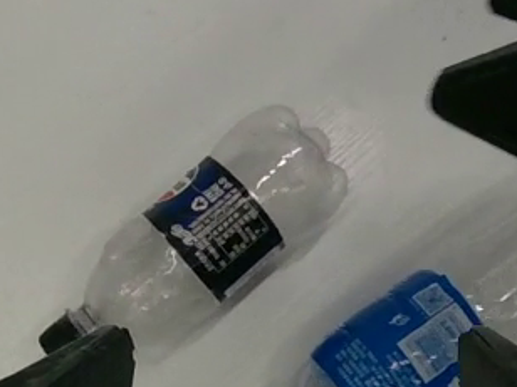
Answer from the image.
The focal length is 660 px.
Of the two objects, the dark navy label at <220, 230> and the white-blue label at <388, 359>, the one with the shorter real length is the dark navy label.
To place the dark navy label at <220, 230> at the white-blue label at <388, 359>, the robot would have to move it horizontally to the right in the image.
Considering only the image's vertical axis, the way the dark navy label at <220, 230> lies from the white-blue label at <388, 359> is up.
